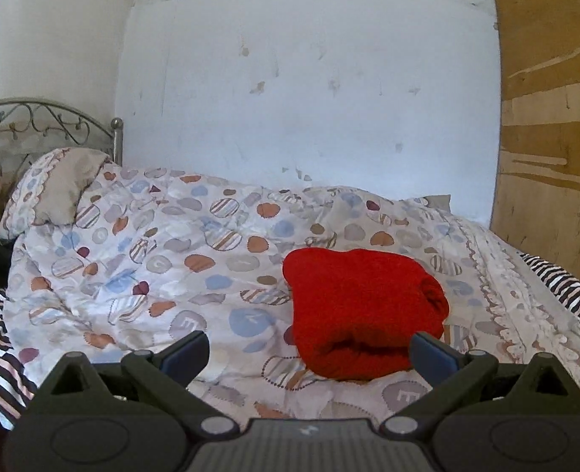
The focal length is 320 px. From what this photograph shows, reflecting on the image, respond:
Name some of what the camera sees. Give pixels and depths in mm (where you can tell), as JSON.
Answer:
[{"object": "patterned quilt", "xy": [158, 261], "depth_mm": 575}, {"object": "wooden board wall", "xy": [568, 134]}, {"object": "metal headboard", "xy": [31, 125]}, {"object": "red fleecy garment", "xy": [361, 312], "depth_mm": 323}, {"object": "striped sheet", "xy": [568, 295], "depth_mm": 558}, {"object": "pillow", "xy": [53, 189], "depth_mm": 708}]

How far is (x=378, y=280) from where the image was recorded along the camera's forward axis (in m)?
0.404

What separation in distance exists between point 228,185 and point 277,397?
0.714 metres

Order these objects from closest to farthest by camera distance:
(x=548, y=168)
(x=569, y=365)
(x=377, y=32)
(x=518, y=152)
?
(x=569, y=365) < (x=548, y=168) < (x=518, y=152) < (x=377, y=32)

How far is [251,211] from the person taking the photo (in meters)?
0.784

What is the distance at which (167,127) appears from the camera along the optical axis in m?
1.685

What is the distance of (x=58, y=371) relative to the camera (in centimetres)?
6.8

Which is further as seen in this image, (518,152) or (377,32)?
(377,32)

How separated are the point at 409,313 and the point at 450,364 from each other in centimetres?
25.9

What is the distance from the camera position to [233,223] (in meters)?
0.763

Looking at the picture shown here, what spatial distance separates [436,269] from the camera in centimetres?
63.0

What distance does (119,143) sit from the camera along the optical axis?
5.583 feet

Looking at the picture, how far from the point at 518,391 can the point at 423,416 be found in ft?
0.092

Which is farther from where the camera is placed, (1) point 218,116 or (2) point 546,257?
(1) point 218,116

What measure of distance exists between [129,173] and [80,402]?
1.019 meters

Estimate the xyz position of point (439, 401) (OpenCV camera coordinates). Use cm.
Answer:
(3.6, 4.0, 6.2)

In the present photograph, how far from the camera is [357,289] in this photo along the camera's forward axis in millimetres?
367

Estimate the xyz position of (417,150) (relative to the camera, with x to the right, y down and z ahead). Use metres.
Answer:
(0.667, -0.465, 1.529)
